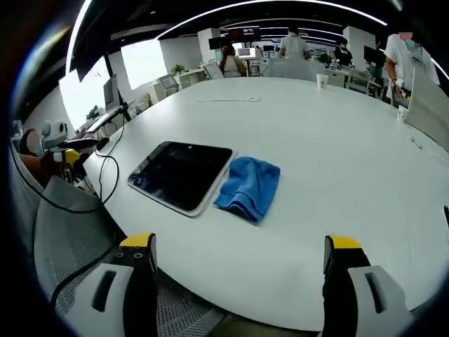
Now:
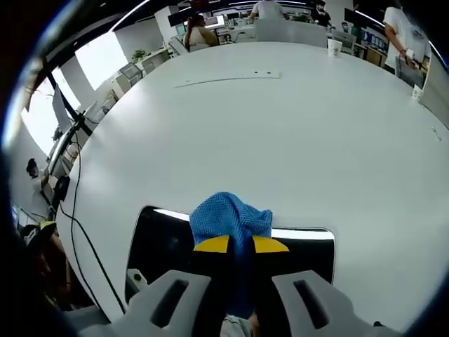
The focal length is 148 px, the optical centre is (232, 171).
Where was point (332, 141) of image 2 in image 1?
[259, 125]
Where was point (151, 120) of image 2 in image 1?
[178, 115]
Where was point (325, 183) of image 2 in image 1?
[241, 137]
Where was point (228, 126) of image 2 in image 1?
[212, 119]
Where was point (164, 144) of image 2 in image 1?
[181, 124]
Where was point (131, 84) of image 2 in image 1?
[166, 94]
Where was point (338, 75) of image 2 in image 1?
[305, 99]
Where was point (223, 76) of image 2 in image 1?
[225, 99]
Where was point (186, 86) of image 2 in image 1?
[203, 102]
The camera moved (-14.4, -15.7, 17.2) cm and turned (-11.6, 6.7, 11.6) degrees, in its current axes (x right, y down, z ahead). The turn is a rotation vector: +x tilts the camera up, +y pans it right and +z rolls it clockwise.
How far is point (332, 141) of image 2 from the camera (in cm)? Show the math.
Match in image 1: (259, 125)
Lens distortion: too large to triangulate
Depth by eye ~ 16.9 cm
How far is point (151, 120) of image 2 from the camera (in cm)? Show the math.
Match in image 1: (178, 115)
Lens distortion: too large to triangulate
Depth by eye ~ 29.0 cm
